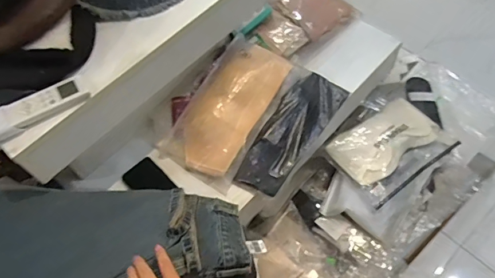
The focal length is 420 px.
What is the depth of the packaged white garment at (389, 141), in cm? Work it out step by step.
Endpoints: (343, 170), (420, 110)
Physical size ≈ 26.0 cm
Apparent size = sqrt((420 - 343)^2 + (170 - 110)^2) = 98 px
Depth = focal length * physical size / apparent size = 420 * 26.0 / 98 = 111.4 cm
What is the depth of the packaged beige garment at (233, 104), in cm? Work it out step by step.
Endpoints: (274, 52), (190, 173)
Physical size ≈ 34.4 cm
Apparent size = sqrt((274 - 190)^2 + (173 - 52)^2) = 147 px
Depth = focal length * physical size / apparent size = 420 * 34.4 / 147 = 98.3 cm
